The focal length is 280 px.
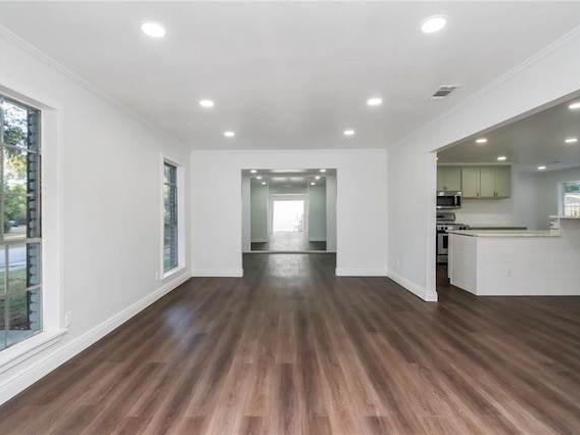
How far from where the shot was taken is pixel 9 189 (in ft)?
7.14

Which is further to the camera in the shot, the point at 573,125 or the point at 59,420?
the point at 573,125

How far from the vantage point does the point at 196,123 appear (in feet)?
12.9

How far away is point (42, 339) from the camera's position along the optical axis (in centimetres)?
228

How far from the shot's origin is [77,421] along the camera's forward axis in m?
1.79

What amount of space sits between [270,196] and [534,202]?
8.99 meters

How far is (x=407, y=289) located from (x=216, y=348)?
11.2 feet

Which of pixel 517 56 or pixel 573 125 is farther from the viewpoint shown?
pixel 573 125

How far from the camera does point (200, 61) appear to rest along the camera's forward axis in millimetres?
2289

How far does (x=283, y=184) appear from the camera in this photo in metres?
12.3

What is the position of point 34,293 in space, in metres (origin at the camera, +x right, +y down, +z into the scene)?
(-2.18, 0.65, 2.38)

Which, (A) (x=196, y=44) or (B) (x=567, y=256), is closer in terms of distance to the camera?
(A) (x=196, y=44)

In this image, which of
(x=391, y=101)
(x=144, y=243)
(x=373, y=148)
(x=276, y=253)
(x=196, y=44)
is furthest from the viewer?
(x=276, y=253)

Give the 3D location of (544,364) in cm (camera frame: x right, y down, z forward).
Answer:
(219, 126, 250)

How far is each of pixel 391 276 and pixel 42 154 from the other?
5469 mm

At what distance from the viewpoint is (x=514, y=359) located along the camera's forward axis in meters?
2.57

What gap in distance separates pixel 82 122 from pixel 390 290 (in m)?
4.78

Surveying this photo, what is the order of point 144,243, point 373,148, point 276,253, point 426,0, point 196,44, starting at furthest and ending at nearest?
point 276,253 > point 373,148 > point 144,243 > point 196,44 > point 426,0

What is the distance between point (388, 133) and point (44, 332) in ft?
15.9

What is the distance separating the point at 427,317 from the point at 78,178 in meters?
4.19

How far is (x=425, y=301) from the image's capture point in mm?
4231

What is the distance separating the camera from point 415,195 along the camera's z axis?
15.1 feet

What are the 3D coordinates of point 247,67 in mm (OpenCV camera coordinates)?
(-359, -1256, 2382)
